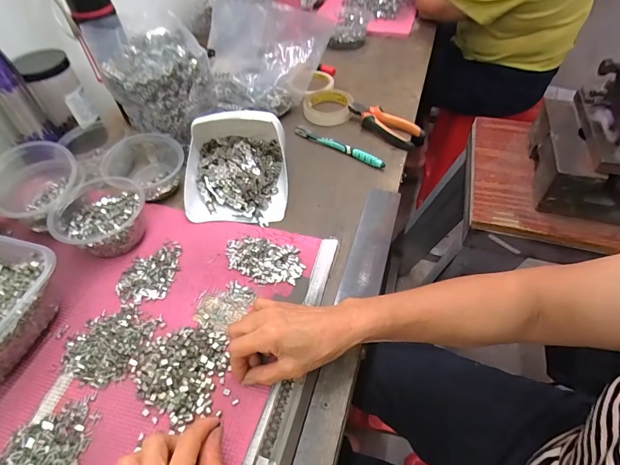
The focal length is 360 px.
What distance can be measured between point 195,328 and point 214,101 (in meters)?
0.383

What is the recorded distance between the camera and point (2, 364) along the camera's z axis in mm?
374

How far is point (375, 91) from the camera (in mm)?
771

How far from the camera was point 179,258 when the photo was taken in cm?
48.4

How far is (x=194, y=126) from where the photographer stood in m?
0.576

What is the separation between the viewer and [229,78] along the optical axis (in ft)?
2.170

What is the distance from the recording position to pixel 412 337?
1.230ft

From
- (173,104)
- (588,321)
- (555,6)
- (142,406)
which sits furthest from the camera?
(555,6)

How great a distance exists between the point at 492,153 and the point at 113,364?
683 millimetres

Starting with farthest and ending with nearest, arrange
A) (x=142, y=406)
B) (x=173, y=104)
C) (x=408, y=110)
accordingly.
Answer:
(x=408, y=110) > (x=173, y=104) > (x=142, y=406)

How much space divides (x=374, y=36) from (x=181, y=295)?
82.9cm

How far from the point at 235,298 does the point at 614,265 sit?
38.4 centimetres

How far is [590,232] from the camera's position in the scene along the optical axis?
54.2 centimetres

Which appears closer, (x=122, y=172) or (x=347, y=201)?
(x=347, y=201)

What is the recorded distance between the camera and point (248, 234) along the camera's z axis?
510mm

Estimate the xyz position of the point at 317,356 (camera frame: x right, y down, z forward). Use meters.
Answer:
(0.007, 0.117, 0.342)

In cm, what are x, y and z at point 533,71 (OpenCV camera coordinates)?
(64.3, -46.3, 104.1)

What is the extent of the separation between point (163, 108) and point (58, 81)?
0.735ft

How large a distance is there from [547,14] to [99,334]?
116.4 centimetres

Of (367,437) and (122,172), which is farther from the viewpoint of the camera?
(367,437)

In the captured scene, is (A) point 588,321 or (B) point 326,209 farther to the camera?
(B) point 326,209

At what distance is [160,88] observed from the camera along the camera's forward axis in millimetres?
528

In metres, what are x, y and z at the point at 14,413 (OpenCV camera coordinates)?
(-0.304, 0.187, 0.373)
